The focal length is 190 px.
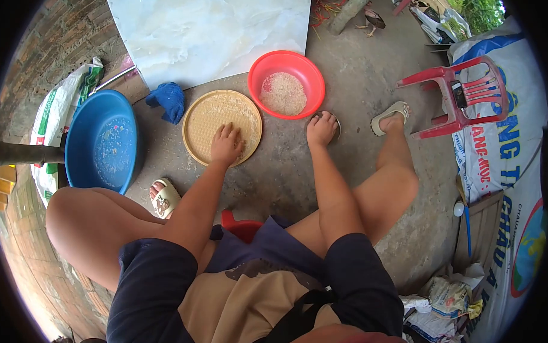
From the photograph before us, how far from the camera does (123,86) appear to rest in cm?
50.9

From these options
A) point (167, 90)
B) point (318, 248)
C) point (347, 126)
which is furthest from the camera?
point (347, 126)

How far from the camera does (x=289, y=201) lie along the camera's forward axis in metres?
0.655

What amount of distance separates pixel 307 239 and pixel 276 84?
1.733ft

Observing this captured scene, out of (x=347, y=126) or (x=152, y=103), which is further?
(x=347, y=126)

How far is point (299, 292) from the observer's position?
21.8 cm

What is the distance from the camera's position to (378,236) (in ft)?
1.117

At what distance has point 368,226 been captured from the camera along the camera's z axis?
13.13 inches

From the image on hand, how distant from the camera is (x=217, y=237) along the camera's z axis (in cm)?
37.2

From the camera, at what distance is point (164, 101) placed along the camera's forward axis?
50.8cm

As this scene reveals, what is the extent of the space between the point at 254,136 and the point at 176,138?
27.5cm

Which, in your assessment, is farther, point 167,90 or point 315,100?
point 315,100

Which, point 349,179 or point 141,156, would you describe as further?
point 349,179

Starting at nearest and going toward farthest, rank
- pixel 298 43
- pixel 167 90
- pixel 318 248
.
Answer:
1. pixel 318 248
2. pixel 167 90
3. pixel 298 43

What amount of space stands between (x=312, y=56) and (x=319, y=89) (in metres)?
0.212

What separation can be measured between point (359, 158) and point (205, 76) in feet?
2.184

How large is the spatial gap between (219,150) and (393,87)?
88.4cm

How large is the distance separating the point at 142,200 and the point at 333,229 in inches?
25.09

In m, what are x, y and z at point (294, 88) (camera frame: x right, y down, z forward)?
(0.078, -0.309, 0.639)

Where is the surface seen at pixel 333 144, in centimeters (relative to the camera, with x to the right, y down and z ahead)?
(22.8, -10.2, 67.9)

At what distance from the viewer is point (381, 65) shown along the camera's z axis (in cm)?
72.0

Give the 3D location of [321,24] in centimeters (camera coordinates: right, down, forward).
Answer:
(22.7, -69.3, 65.0)

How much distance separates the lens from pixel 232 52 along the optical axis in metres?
0.514
